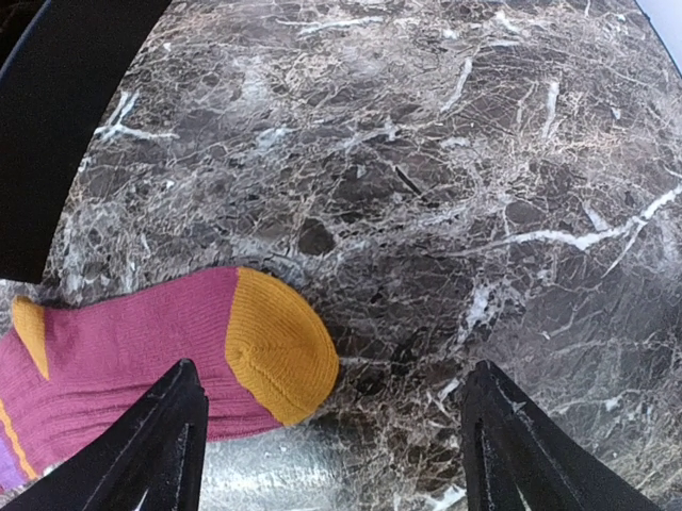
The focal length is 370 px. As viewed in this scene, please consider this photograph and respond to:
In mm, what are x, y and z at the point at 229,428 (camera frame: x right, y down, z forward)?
(-43, 74, 142)

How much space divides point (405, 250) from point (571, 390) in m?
0.11

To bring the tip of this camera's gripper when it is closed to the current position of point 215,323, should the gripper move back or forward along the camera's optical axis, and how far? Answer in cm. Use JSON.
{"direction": "forward", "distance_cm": 6.4}

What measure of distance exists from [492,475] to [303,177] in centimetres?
13.8

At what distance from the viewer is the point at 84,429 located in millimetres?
140

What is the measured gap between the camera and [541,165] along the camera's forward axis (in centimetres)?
15.8

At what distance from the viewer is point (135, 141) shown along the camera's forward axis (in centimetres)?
17.4

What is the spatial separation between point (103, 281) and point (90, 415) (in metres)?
0.07

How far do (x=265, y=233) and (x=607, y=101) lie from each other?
212mm

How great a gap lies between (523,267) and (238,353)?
129 millimetres

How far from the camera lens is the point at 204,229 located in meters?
0.16

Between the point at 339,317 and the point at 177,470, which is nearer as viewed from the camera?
the point at 177,470

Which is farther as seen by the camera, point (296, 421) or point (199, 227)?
point (199, 227)

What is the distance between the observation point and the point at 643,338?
14.0 cm

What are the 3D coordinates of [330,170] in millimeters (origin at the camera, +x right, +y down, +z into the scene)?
(0, -39, 163)

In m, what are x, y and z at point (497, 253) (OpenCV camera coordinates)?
(0.075, -0.001, 0.152)

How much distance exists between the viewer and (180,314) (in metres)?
0.15

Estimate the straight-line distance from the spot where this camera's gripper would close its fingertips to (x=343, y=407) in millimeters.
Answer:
74

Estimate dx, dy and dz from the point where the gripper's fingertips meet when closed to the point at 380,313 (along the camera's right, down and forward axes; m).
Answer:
(0.020, -0.006, 0.071)

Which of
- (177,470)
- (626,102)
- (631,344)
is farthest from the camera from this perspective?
(626,102)

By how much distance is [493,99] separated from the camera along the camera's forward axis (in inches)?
6.48

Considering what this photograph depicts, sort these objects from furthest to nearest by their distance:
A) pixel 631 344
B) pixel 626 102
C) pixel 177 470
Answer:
pixel 626 102 → pixel 631 344 → pixel 177 470

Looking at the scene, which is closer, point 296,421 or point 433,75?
point 296,421

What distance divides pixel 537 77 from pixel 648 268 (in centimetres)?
12.3

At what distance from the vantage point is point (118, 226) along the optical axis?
166 mm

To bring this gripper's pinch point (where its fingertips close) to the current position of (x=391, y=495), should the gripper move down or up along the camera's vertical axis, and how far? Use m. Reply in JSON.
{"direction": "down", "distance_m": 0.077}

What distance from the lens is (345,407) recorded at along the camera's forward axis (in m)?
0.15
